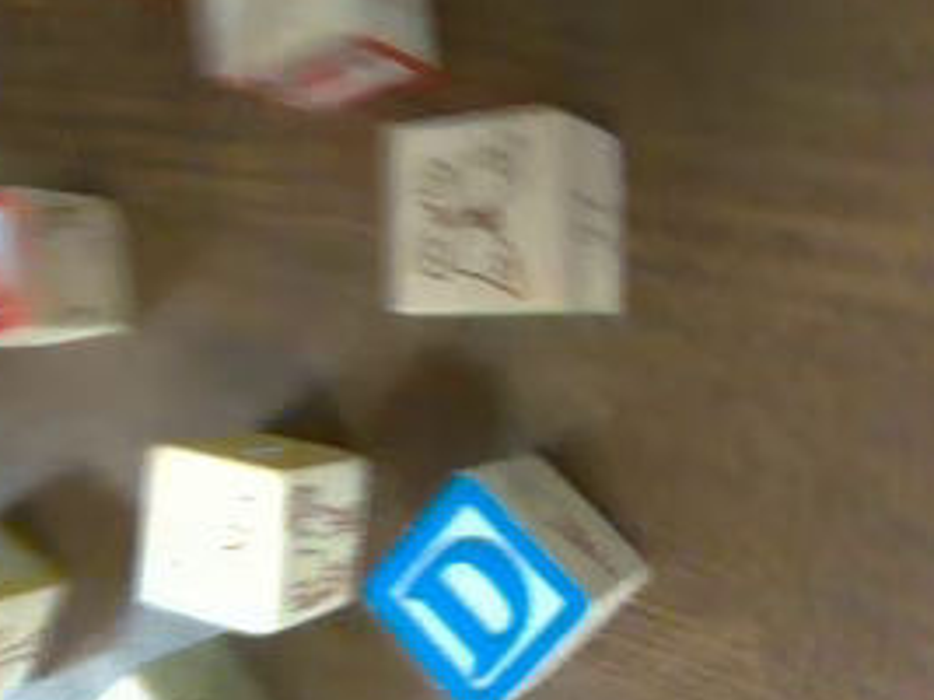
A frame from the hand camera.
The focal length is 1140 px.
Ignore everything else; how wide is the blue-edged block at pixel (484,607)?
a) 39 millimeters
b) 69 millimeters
a)
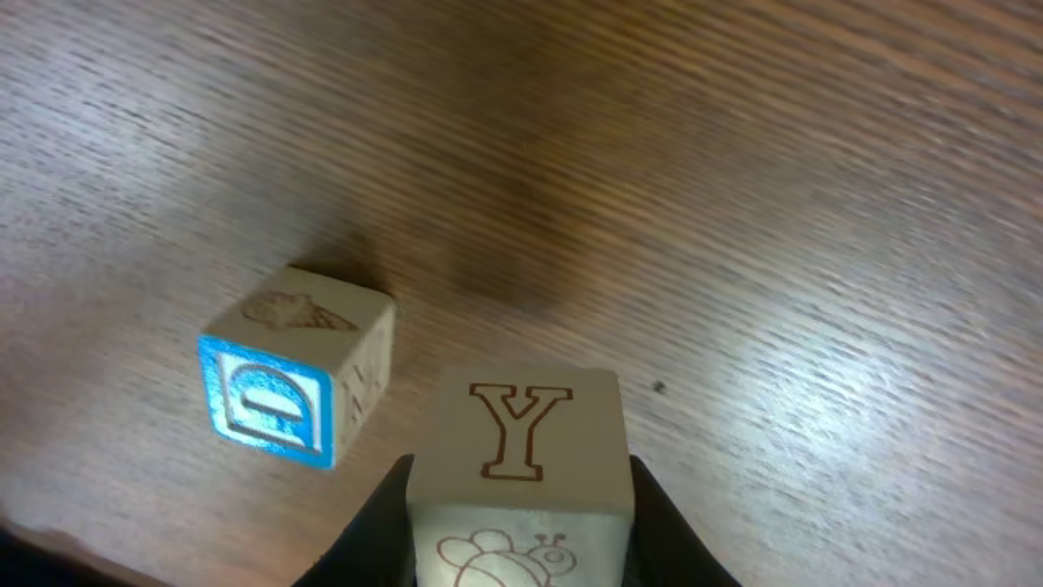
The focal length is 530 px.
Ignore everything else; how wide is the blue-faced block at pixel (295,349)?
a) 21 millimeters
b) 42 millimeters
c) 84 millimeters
b)
